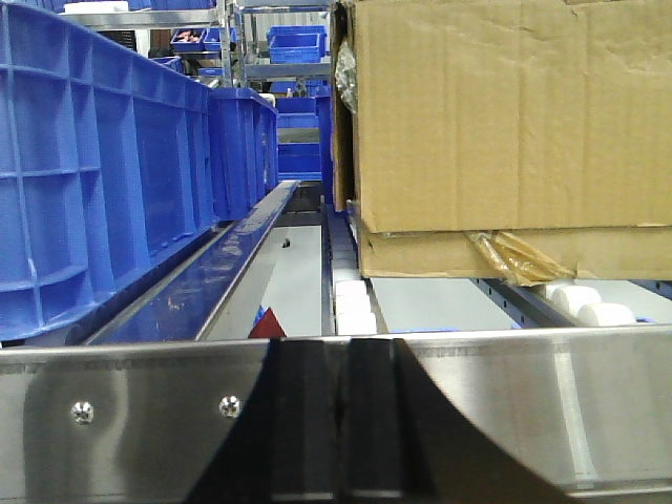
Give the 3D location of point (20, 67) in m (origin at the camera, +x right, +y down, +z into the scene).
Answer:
(-0.145, -0.077, 0.242)

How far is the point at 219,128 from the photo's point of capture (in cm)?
63.7

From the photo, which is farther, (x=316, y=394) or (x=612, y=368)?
(x=612, y=368)

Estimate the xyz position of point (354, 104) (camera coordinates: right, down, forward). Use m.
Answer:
(0.013, -0.089, 0.354)

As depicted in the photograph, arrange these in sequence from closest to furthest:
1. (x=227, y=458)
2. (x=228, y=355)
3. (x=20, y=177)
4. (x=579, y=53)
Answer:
(x=227, y=458)
(x=228, y=355)
(x=20, y=177)
(x=579, y=53)

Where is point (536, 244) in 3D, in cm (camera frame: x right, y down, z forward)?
(13.6, 0.6, 35.6)

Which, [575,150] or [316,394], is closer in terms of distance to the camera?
[316,394]

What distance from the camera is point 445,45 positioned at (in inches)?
13.33

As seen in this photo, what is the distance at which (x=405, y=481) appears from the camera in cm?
7.1

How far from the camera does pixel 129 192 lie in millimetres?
367

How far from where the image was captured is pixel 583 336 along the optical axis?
0.210 metres

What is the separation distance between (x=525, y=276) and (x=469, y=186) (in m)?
0.073

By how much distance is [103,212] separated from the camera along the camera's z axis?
315 millimetres

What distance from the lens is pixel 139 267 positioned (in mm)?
378

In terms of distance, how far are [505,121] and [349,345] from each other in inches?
10.86

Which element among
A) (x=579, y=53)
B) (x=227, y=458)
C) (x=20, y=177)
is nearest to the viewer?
(x=227, y=458)

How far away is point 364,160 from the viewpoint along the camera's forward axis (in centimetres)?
35.4

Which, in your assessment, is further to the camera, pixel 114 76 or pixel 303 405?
pixel 114 76

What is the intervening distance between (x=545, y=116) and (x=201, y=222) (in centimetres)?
36.2

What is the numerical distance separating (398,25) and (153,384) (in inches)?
10.30

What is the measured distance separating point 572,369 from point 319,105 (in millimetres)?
542

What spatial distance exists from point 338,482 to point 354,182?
13.22 inches

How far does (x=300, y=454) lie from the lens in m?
0.075
